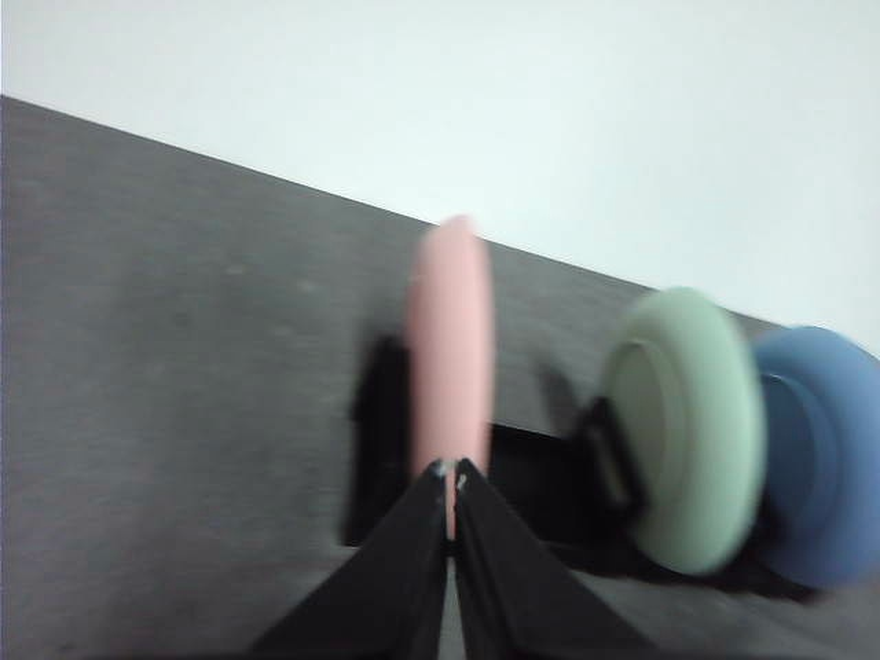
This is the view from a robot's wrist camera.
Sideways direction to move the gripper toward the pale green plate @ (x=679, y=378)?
right
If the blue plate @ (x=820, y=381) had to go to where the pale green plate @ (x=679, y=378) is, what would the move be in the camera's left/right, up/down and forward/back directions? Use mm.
left: 112 / up: 5 / back: 45
